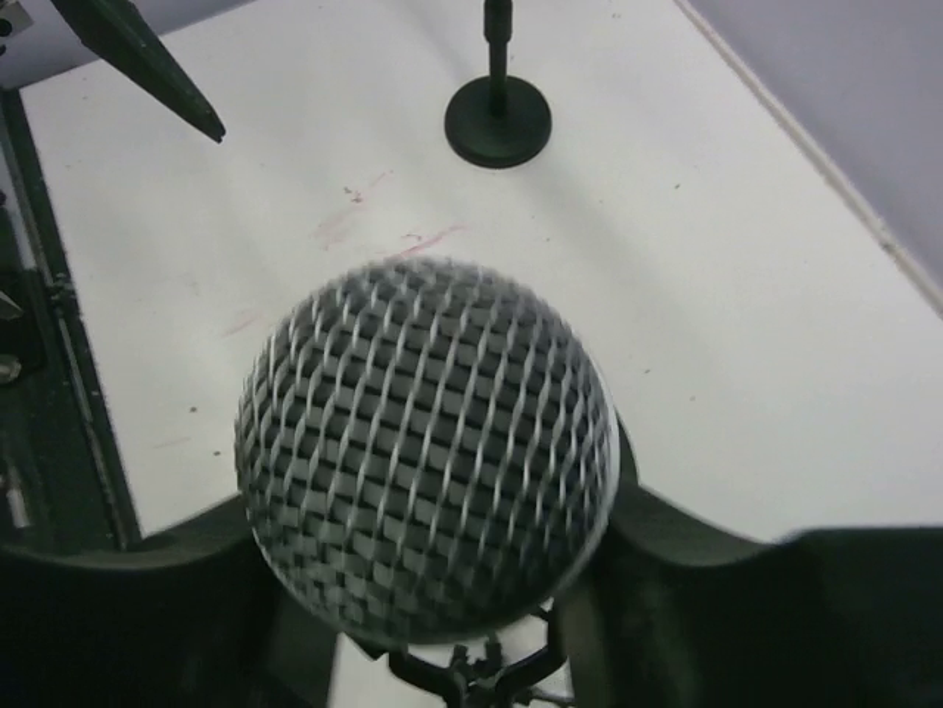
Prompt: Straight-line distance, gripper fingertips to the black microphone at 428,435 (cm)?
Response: ~7.3 cm

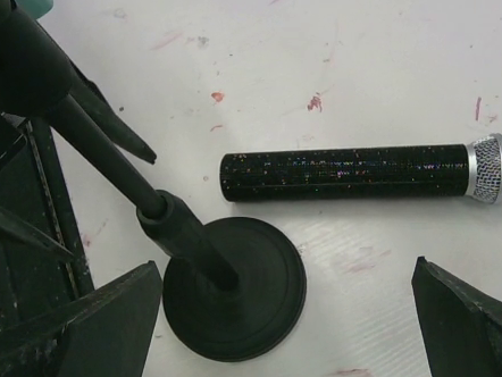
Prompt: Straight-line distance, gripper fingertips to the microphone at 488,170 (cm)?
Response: ~21.5 cm

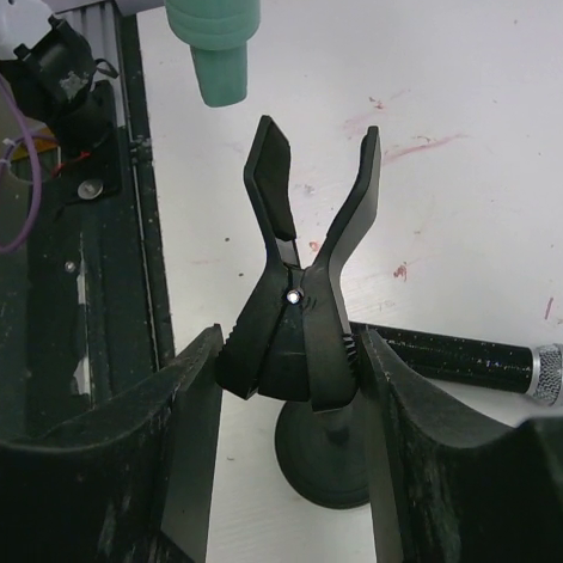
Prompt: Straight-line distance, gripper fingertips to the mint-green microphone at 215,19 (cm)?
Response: ~10.6 cm

